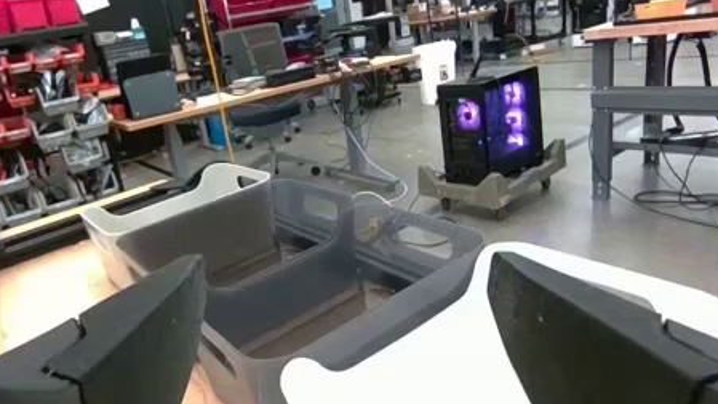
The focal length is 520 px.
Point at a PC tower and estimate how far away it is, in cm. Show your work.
Position in the image: (490, 107)
Endpoints: (487, 76), (496, 172)
Size in the image = sqrt((496 - 487)**2 + (172 - 76)**2) = 96 px
Actual size ~ 42.2 cm
Depth = focal length * actual size / size in the image = 520 * 42.2 / 96 = 228.6 cm
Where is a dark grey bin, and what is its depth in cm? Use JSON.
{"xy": [333, 302], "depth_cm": 47.5}
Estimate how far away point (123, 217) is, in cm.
59.0
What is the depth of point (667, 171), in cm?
249.3
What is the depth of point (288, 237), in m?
0.591
